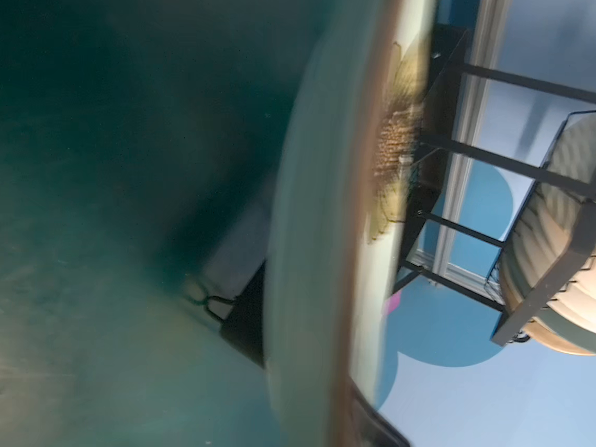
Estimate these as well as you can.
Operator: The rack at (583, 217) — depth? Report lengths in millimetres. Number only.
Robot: 261
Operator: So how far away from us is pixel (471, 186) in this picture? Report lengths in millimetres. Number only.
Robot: 702
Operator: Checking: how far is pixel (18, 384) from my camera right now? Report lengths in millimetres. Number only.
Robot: 198
